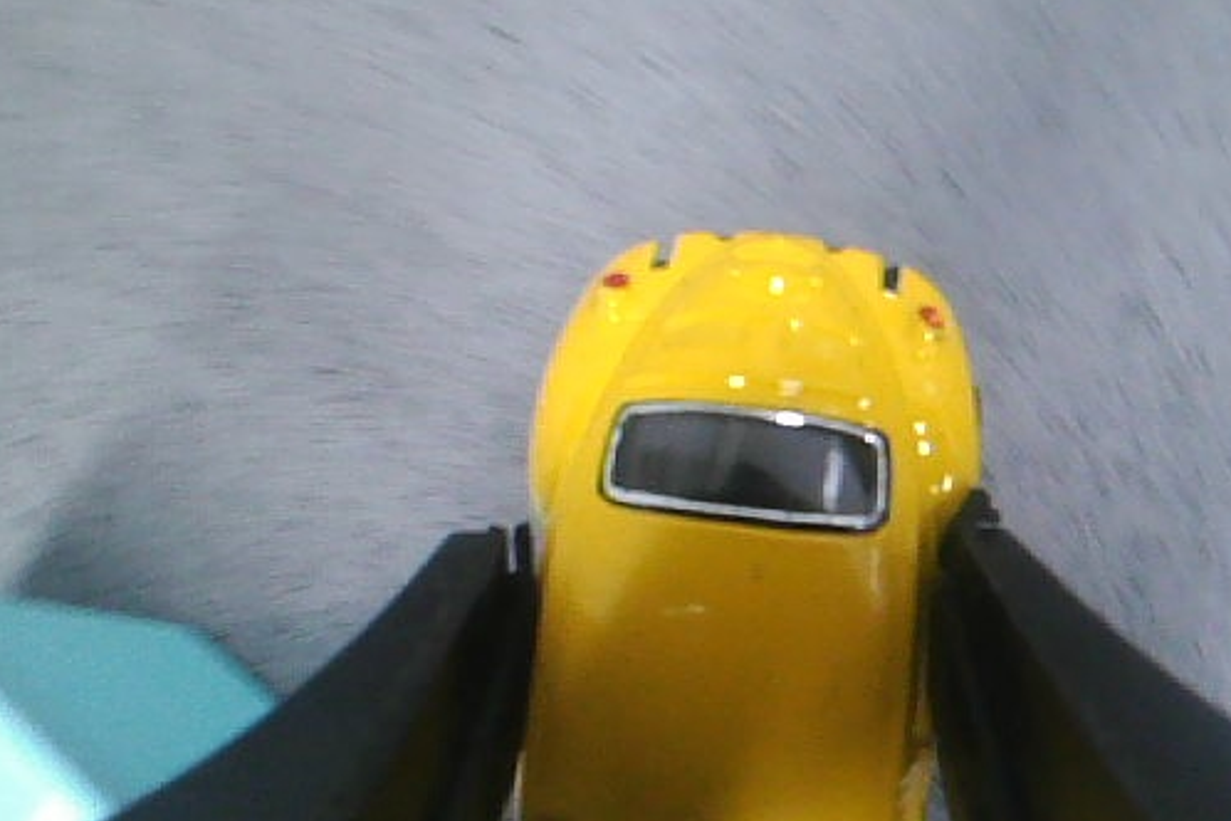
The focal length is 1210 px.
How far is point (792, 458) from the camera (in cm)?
11.1
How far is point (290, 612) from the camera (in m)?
0.311
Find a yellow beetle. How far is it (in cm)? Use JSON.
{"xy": [760, 441], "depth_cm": 11.1}
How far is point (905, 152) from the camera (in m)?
0.292
